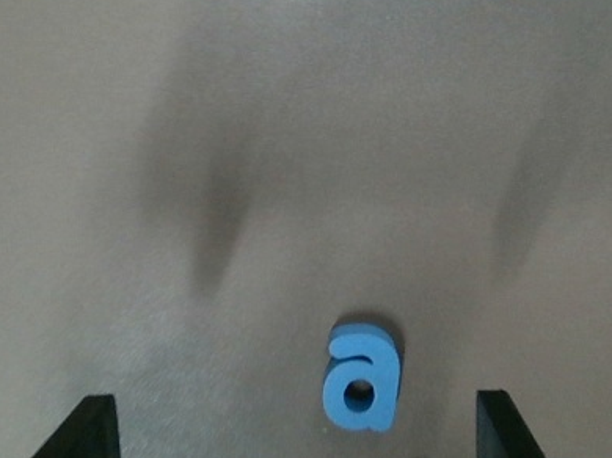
Determine the physical width of the blue letter. Use millimeters. No need to be exact. Tell me briefly. Answer: To fit around the blue letter, the fingers should spread 24 millimeters.
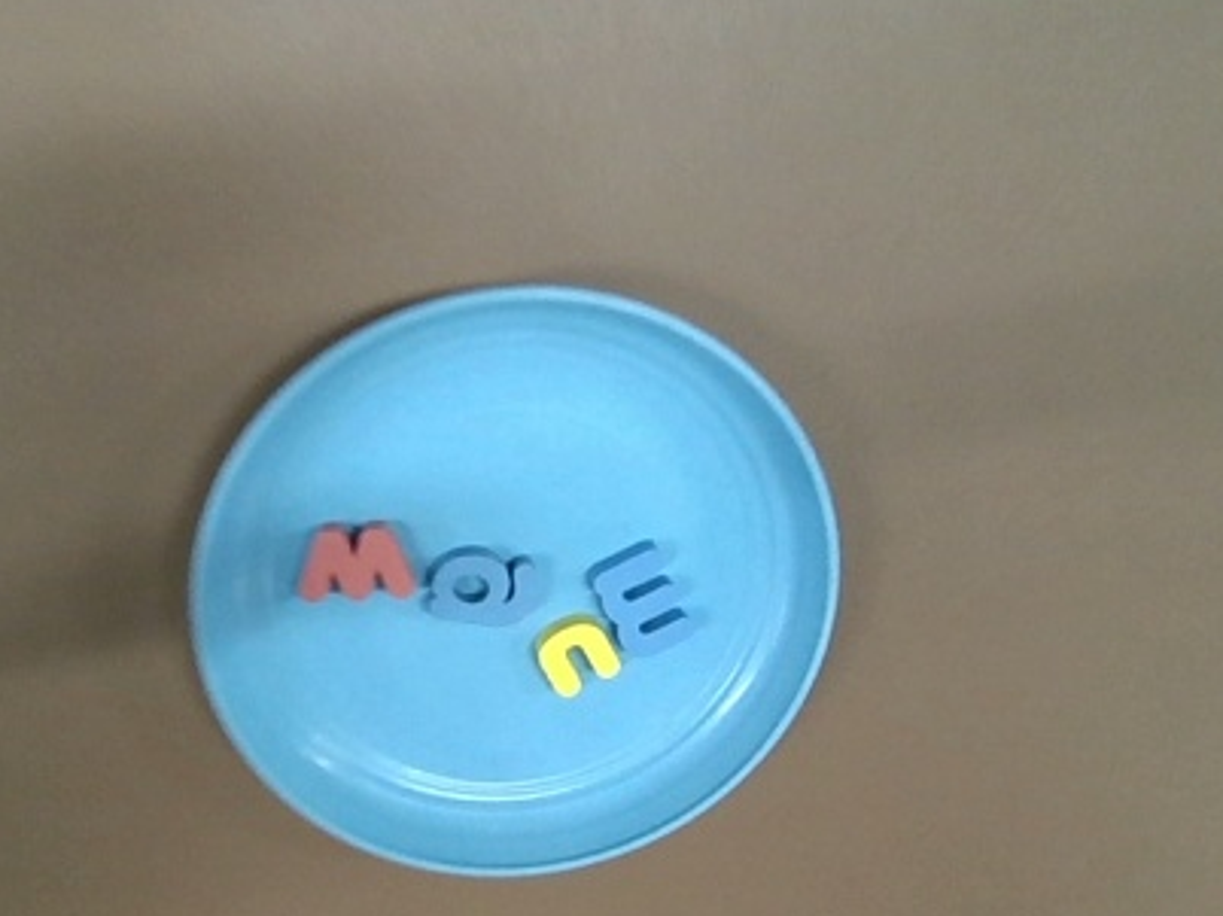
Determine the physical width of the blue plate. Use millimeters. No need to be exact. Tell me briefly. Answer: To fit around the blue plate, the fingers should spread 193 millimeters.
